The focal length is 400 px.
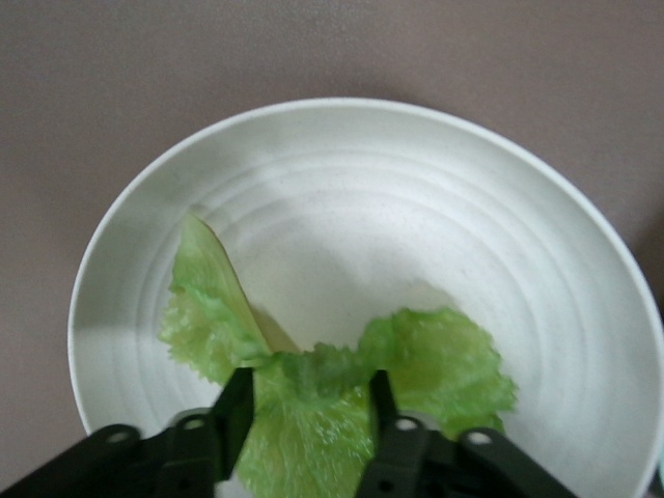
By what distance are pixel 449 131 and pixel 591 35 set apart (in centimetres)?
6.3

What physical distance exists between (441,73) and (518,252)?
6.9cm

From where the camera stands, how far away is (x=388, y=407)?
0.130 meters

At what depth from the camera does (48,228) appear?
0.187 metres

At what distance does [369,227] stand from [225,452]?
0.299 ft

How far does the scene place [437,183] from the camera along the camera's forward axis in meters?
0.138

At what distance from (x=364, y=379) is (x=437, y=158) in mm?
86

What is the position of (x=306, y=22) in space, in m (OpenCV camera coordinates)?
(-0.010, -0.084, 0.145)

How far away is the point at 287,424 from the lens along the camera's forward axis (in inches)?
6.49

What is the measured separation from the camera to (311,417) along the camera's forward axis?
6.42 inches

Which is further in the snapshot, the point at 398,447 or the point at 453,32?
the point at 453,32

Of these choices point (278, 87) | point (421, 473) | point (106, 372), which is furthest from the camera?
point (106, 372)

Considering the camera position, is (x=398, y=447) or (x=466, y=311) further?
(x=466, y=311)

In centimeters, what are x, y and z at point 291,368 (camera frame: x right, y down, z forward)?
(-1.8, 4.6, 15.9)

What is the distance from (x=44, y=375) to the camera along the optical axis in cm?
21.1

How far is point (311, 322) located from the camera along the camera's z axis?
0.171 metres

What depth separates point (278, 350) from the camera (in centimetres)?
17.7
